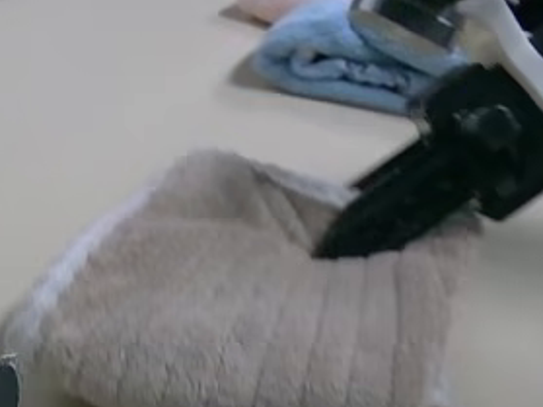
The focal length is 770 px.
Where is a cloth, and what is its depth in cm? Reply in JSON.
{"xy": [238, 322], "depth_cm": 23.3}
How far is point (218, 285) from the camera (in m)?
0.25
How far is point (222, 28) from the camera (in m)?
0.63
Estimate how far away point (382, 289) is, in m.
0.26
